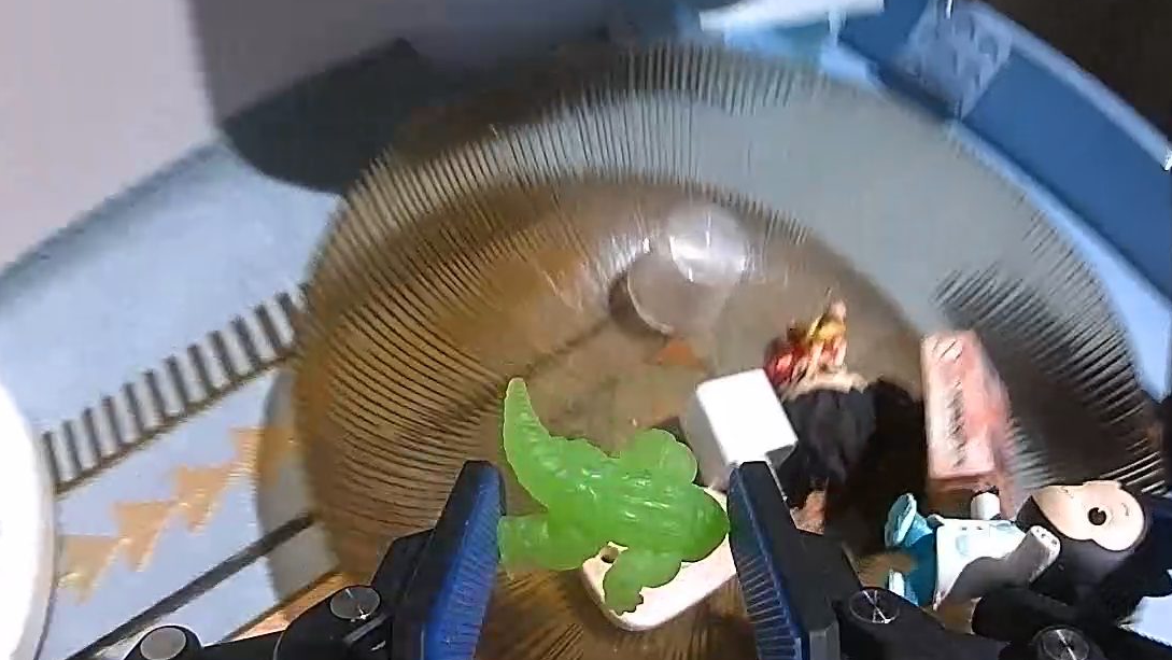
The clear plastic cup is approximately 1.3in in width.
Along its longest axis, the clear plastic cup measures 2.0in.
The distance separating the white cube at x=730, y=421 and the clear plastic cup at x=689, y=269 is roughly 2.3in.
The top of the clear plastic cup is 1.6in above the table.
